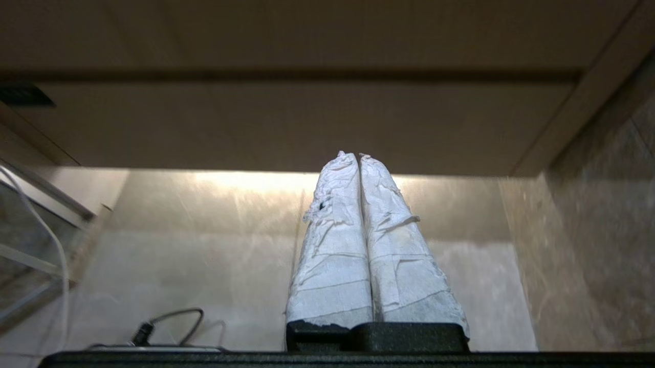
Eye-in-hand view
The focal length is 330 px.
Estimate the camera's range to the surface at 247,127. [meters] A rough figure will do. 0.60
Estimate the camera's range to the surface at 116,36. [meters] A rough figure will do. 0.46
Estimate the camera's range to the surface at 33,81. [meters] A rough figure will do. 0.54
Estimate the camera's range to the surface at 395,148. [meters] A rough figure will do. 0.63
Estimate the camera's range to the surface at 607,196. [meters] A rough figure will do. 0.52
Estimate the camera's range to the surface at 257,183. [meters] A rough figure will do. 0.90
